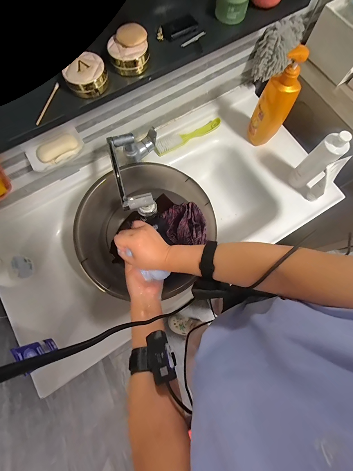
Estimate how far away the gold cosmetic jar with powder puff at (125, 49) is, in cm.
38.6
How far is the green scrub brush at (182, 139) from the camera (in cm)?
68.3
